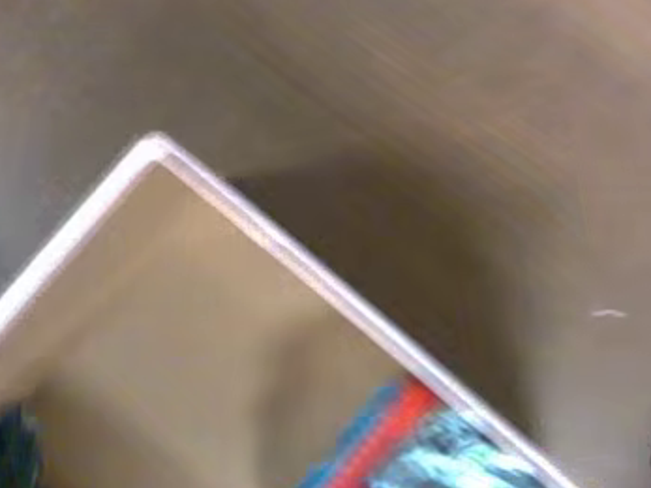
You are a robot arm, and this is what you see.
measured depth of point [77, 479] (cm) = 26
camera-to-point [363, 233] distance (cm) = 27
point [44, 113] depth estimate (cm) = 27
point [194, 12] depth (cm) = 27
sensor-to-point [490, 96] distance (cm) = 27
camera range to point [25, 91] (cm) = 27
